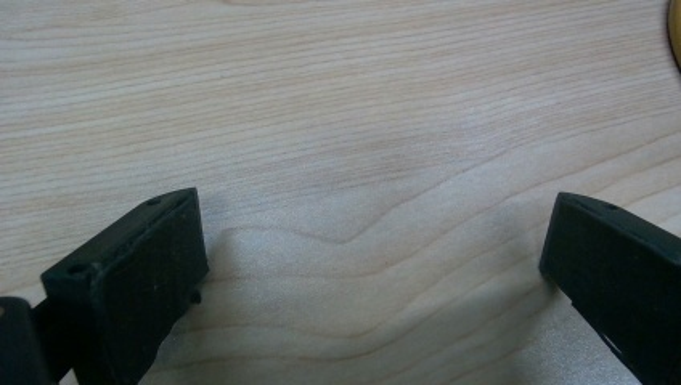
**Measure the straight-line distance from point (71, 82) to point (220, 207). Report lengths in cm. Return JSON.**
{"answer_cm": 7.6}

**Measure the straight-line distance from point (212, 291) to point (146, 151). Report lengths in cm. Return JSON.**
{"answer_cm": 5.1}

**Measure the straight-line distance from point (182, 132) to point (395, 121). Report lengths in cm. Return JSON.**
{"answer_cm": 6.9}

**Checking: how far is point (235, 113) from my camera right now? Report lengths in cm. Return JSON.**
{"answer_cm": 11.5}

